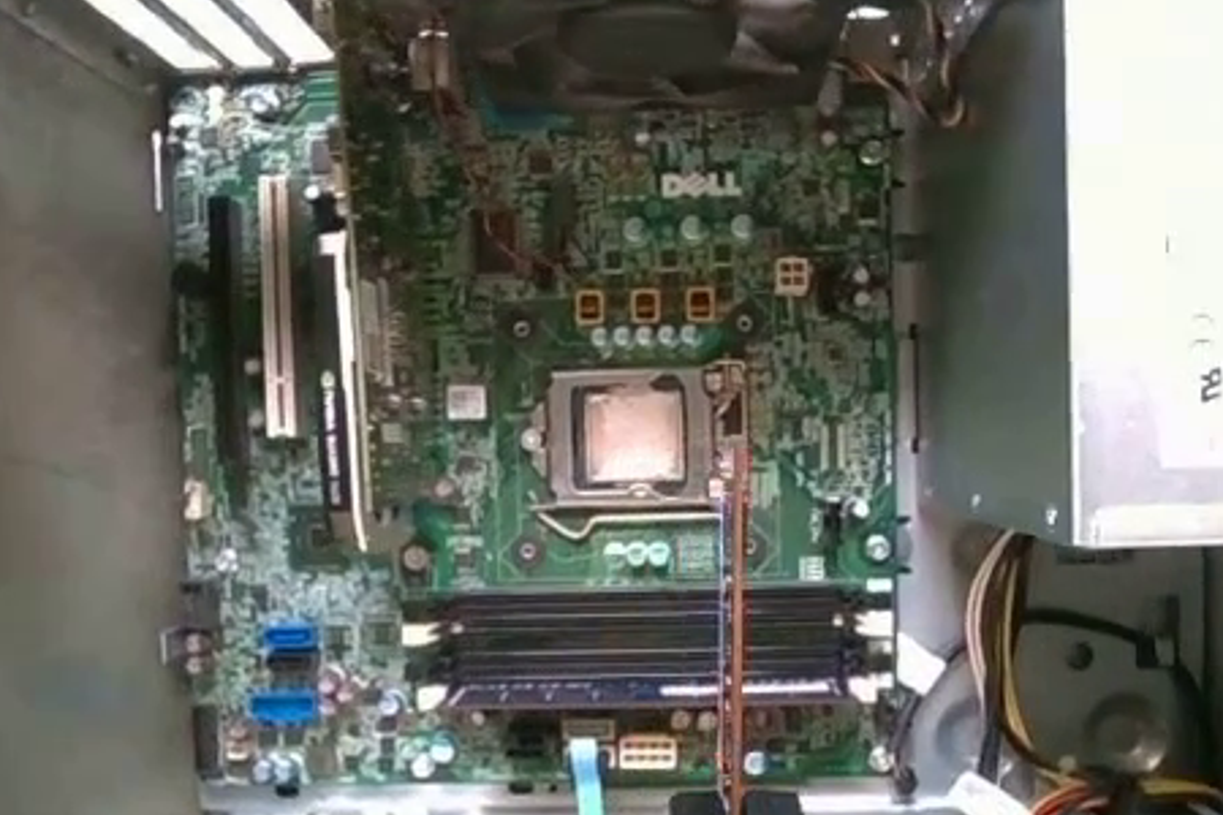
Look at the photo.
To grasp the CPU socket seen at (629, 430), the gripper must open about 5 cm.
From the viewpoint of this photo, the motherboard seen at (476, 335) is 36 cm away.
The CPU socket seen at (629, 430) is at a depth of 36 cm.
